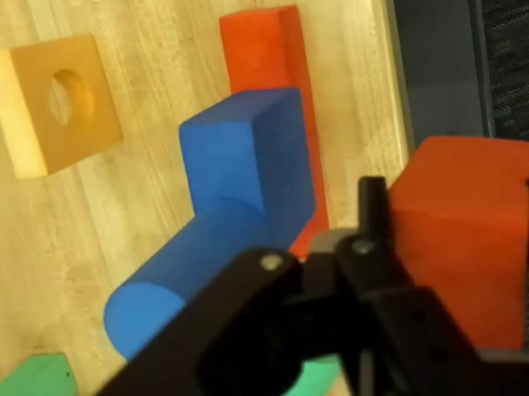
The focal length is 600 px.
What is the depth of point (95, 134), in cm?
38.5
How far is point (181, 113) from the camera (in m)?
0.396
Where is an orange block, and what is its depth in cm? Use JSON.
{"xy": [460, 197], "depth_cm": 16.2}
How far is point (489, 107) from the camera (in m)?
1.362
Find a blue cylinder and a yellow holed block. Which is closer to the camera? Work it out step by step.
Blue cylinder: at (225, 229), depth ≈ 24.8 cm
Yellow holed block: at (47, 144), depth ≈ 34.3 cm
Compare the depths: 24.8 < 34.3
Closer to the camera: blue cylinder
